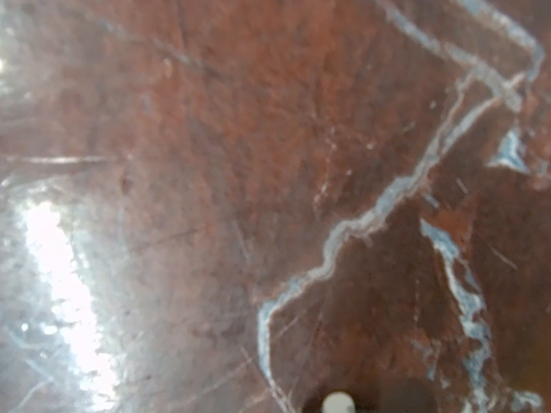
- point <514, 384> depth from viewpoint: 9.1 cm.
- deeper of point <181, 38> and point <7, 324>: Point <7, 324>.
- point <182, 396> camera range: 9.6 cm.
